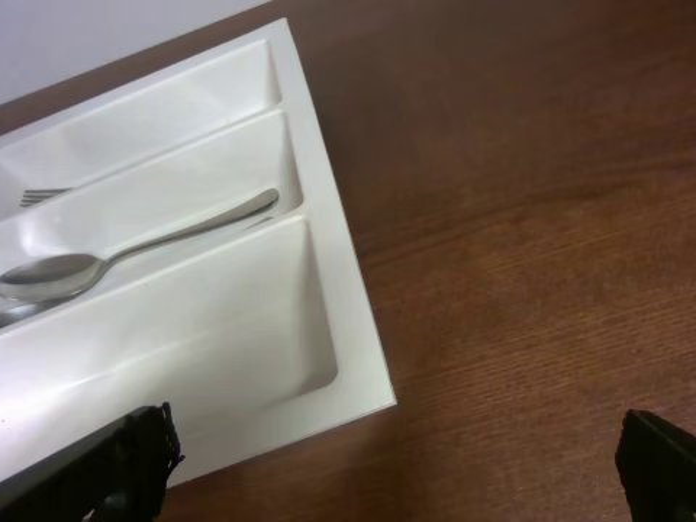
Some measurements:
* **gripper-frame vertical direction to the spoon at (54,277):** Down
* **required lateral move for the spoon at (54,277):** Left
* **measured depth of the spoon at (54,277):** 30.8 centimetres
